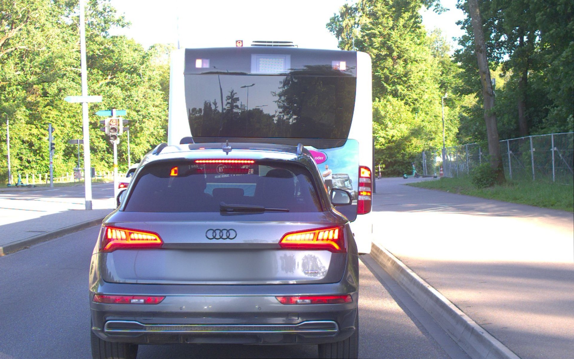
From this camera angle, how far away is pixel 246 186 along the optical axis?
21.7 feet

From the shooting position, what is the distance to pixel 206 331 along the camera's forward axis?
6.46 m

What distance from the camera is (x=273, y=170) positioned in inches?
275

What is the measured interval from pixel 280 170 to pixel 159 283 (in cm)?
114

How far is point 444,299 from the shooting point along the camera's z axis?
1014 centimetres

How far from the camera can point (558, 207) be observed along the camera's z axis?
2514 centimetres

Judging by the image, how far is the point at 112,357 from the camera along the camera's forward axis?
23.2 feet

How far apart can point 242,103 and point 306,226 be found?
5742 mm

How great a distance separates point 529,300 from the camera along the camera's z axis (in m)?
9.81

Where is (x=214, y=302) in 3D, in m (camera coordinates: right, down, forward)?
(-0.45, 0.79, 6.50)

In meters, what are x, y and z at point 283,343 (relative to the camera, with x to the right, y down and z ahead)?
(-0.01, 1.08, 6.63)

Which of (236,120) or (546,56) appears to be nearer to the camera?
(236,120)

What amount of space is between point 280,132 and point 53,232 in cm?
954

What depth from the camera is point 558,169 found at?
3818 centimetres

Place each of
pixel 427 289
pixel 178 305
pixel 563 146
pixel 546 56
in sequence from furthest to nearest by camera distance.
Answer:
1. pixel 546 56
2. pixel 563 146
3. pixel 427 289
4. pixel 178 305

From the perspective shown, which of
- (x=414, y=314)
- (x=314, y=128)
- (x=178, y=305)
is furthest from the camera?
(x=314, y=128)

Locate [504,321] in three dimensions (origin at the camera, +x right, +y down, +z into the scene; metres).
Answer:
(1.86, 1.23, 8.70)

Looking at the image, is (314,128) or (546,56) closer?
(314,128)

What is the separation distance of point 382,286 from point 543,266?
1992mm

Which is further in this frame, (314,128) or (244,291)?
(314,128)

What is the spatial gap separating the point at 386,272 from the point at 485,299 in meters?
4.14

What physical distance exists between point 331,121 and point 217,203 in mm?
5805

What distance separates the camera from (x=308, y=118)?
12.3 meters
